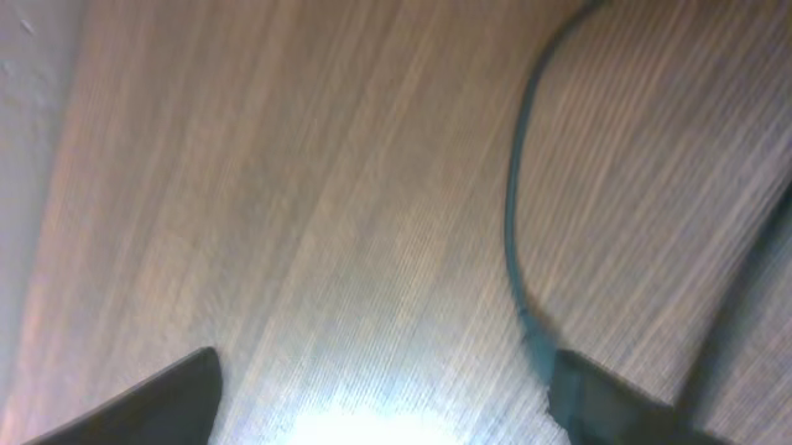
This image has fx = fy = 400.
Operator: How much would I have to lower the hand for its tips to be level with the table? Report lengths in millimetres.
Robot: The fingertips are 115 mm off the table.
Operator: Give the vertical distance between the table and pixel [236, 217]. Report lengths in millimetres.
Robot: Pixel [236, 217] is 0 mm above the table.
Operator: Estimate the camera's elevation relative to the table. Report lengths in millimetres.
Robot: The lens's height over the table is 200 mm.
